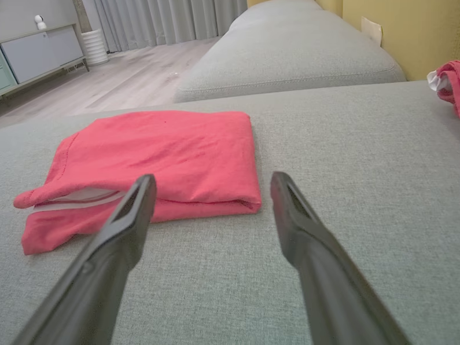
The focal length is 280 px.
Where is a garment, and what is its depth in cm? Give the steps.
Position in the image: (192, 147)
Edge pixels: (18, 195), (254, 151)
Size in pixels = sqrt((254 - 18)^2 + (195 - 151)^2) = 240 px
Real size: about 21.5 cm
Distance = focal length * real size / size in pixels = 280 * 21.5 / 240 = 25.1 cm
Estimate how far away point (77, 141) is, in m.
0.321
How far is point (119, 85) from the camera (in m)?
2.346
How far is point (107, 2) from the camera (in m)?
3.824
